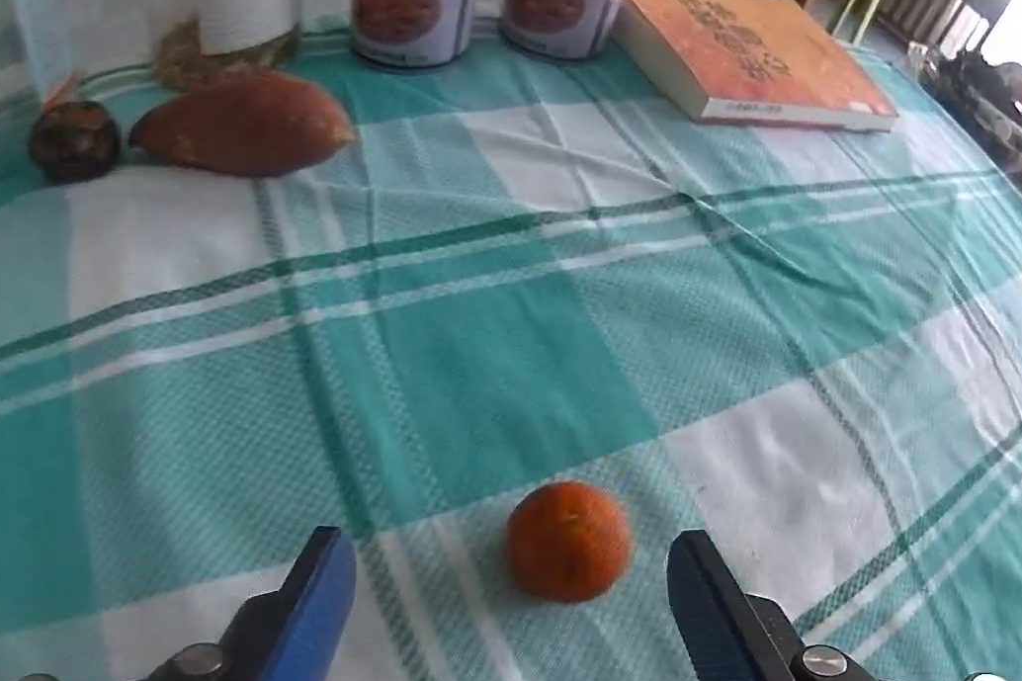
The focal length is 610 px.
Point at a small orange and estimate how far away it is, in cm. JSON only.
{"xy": [568, 542], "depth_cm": 14.6}
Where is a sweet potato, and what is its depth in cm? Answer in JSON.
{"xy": [244, 127], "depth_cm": 20.0}
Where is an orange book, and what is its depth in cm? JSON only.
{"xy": [758, 54], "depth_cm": 32.1}
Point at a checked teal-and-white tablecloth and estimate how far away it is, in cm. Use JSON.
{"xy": [415, 341], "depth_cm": 19.4}
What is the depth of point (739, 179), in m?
0.280
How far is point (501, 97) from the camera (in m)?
0.275
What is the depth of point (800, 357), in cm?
22.6
